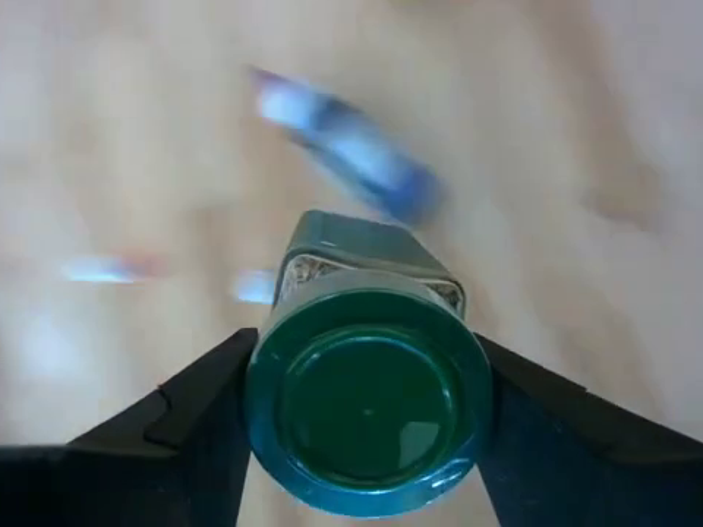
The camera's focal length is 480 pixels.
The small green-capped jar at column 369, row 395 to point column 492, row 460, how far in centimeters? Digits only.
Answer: 2.7
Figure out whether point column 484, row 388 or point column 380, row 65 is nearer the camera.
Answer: point column 484, row 388
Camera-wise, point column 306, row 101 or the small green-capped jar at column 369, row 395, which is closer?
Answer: small green-capped jar at column 369, row 395
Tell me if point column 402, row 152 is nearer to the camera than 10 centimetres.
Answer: No
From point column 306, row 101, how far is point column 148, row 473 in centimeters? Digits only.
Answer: 23.9
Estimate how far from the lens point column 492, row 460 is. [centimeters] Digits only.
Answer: 8.7
